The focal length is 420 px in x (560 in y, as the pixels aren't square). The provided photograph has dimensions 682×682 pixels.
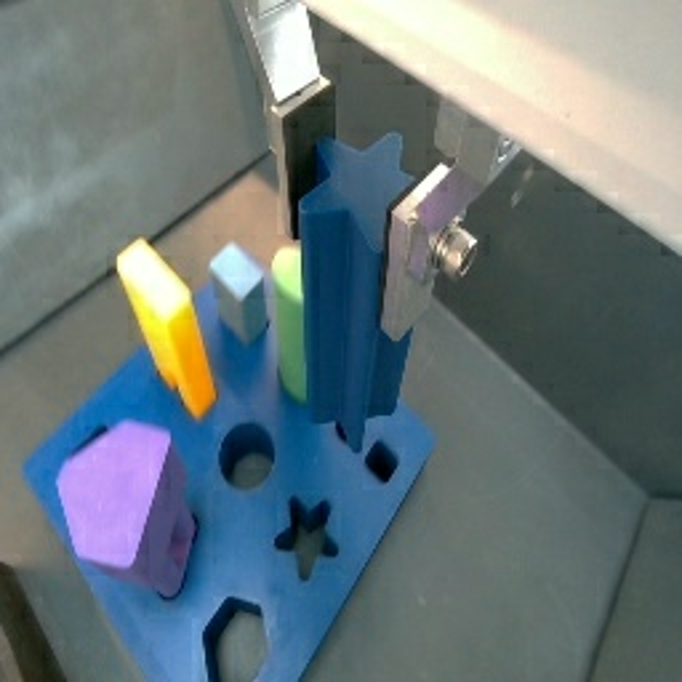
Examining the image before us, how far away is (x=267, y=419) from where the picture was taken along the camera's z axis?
336 millimetres

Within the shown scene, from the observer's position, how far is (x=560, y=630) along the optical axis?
328 mm

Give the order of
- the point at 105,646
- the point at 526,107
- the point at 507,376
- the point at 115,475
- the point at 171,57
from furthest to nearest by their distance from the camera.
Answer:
the point at 171,57 → the point at 507,376 → the point at 105,646 → the point at 115,475 → the point at 526,107

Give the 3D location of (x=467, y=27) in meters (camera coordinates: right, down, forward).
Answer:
(0.023, -0.041, 0.071)

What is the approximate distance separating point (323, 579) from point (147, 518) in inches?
5.28

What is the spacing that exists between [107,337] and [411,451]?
311 mm

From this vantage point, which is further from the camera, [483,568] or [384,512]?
[483,568]

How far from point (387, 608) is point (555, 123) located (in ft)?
1.06

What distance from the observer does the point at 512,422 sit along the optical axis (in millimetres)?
404

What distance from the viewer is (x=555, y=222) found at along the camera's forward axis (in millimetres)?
352

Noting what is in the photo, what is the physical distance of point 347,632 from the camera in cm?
31.9

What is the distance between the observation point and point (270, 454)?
0.35 m

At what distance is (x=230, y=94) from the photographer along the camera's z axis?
518 mm

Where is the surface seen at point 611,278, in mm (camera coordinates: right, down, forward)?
(227, -38, 336)

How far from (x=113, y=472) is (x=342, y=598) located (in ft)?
0.53

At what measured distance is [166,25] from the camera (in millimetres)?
472

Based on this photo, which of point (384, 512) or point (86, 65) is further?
point (86, 65)

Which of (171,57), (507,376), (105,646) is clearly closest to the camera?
(105,646)

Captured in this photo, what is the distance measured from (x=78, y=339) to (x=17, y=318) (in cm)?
5.8

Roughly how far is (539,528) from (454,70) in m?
0.36

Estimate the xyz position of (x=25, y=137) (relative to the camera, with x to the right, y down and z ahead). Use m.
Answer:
(-0.302, -0.150, 0.404)

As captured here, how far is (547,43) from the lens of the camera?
0.06 meters

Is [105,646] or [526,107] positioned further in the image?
[105,646]
